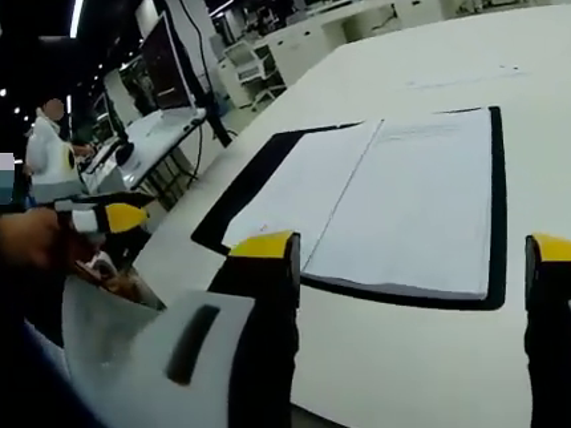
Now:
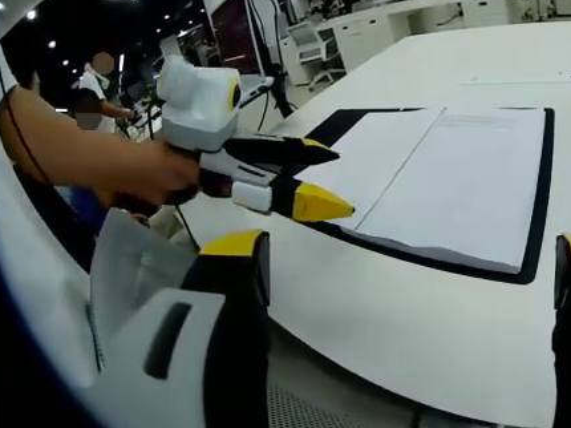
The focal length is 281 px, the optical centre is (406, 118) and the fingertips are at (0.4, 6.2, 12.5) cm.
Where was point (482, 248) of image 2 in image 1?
[442, 281]
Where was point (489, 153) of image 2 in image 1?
[434, 166]
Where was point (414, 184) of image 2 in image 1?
[359, 211]
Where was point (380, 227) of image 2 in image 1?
[328, 266]
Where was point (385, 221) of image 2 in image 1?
[332, 258]
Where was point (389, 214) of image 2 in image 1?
[336, 250]
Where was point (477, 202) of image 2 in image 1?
[428, 225]
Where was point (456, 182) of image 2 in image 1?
[402, 204]
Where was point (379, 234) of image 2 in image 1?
[328, 274]
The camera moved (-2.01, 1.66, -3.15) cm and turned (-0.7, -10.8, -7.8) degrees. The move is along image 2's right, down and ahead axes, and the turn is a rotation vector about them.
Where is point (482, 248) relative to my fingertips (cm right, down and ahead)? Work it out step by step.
Match in image 1: (442, 281)
Lens distortion: too large to triangulate
Estimated depth ≈ 24.0 cm
Right of the camera ≈ 7.2 cm
Down from the camera ≈ 12.4 cm
Offset = (right, down, depth) − fingertips = (7.2, 12.4, 24.0) − (0.4, 6.2, 12.5) = (6.8, 6.2, 11.5) cm
Between the fingers? no
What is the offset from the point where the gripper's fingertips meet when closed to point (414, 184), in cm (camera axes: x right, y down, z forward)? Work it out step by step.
Match in image 1: (359, 211)
Lens distortion: too large to triangulate
Estimated depth ≈ 35.3 cm
Right of the camera = (x − centre x) × depth ÷ focal length = (414 − 406) × 35.3 ÷ 281 = 1.0 cm
Down from the camera = (y − centre y) × depth ÷ focal length = (184 − 118) × 35.3 ÷ 281 = 8.3 cm
Offset = (right, down, depth) − fingertips = (1.0, 8.3, 35.3) − (0.4, 6.2, 12.5) = (0.6, 2.1, 22.8) cm
Between the fingers? no
